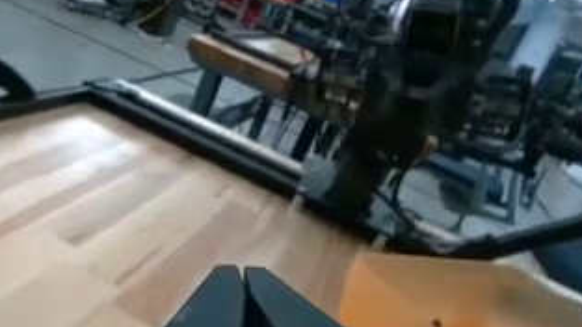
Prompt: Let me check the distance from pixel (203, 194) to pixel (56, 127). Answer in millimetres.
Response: roughly 182 millimetres

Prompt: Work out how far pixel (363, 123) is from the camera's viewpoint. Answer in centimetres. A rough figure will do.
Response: 70 centimetres or so.

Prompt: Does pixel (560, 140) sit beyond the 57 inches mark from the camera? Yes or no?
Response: No

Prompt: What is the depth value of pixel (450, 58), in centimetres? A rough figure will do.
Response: Its depth is about 61 centimetres.

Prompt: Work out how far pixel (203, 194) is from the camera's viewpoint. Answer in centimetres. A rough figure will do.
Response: It's 65 centimetres away.

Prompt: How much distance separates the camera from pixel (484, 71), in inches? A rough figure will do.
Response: Approximately 25 inches.

